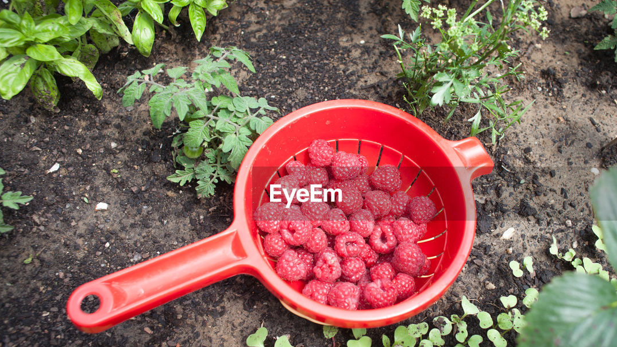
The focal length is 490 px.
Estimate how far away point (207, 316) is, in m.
0.37
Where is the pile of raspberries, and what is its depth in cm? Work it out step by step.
Position in the image: (347, 231)
Endpoints: (276, 183), (419, 276)
Apparent span = √((419 − 276)² + (276 − 183)²) = 171 px
Physical span ≈ 12.9 cm
Depth = focal length × physical span ÷ apparent span = 490 × 12.9 ÷ 171 = 37.0 cm
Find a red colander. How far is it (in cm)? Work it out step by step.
Position in the image: (251, 191)
Endpoints: (66, 309), (486, 153)
Apparent span = √((486 − 66)² + (309 − 153)²) = 448 px
Physical span ≈ 32.5 cm
Depth = focal length × physical span ÷ apparent span = 490 × 32.5 ÷ 448 = 35.5 cm
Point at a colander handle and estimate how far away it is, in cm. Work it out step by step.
Position in the image: (159, 280)
Endpoints: (69, 317), (253, 252)
Apparent span = √((253 − 69)² + (317 − 252)²) = 195 px
Physical span ≈ 11.8 cm
Depth = focal length × physical span ÷ apparent span = 490 × 11.8 ÷ 195 = 29.7 cm
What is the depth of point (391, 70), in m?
0.47
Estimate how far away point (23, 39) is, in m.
0.34
